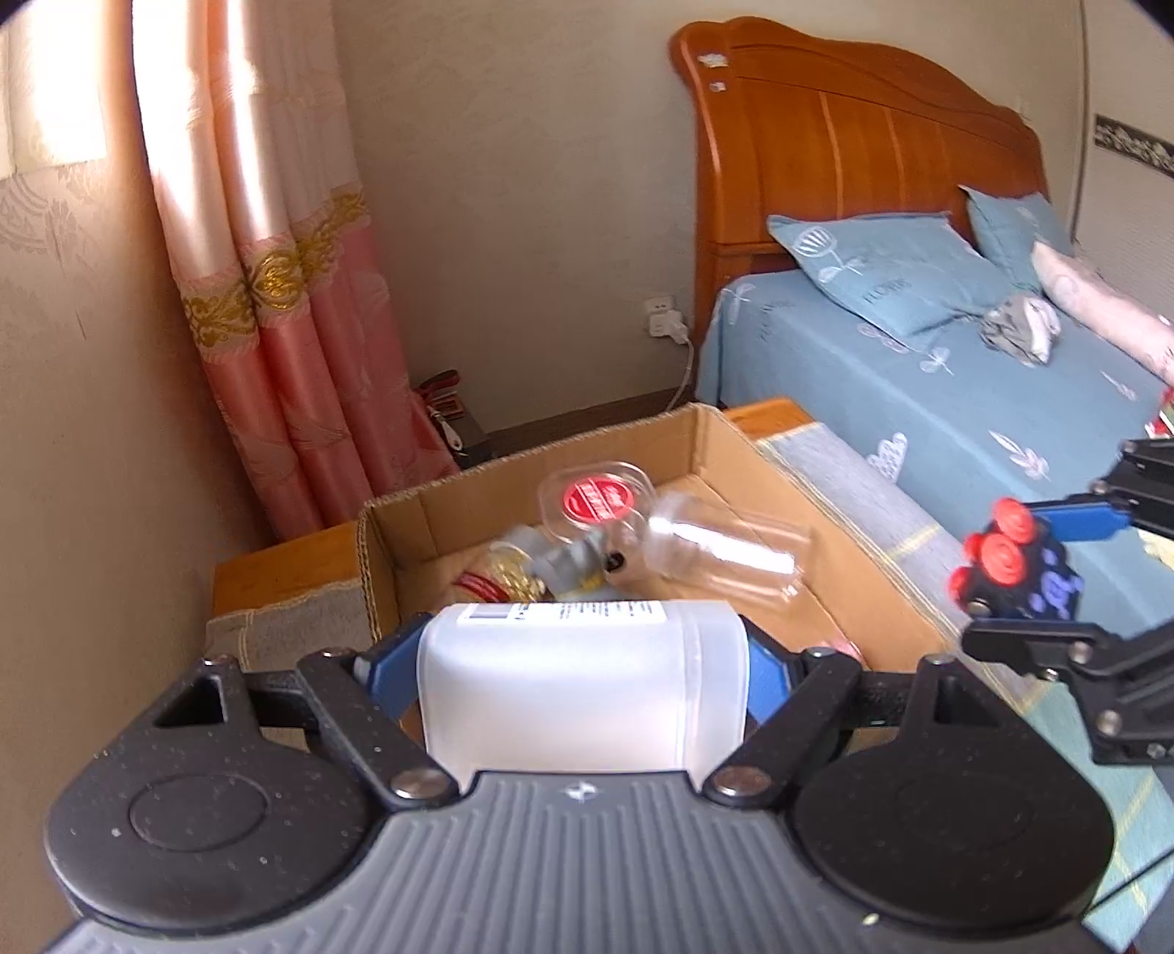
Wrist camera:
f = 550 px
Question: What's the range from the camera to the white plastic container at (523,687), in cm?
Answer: Roughly 11 centimetres from the viewpoint.

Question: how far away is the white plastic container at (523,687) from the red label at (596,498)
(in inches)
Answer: About 9 inches, straight-line.

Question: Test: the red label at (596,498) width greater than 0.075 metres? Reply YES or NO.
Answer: NO

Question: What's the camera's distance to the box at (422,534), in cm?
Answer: 35 centimetres or so.

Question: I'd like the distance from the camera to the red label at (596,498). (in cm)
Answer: I'd estimate 34 centimetres.

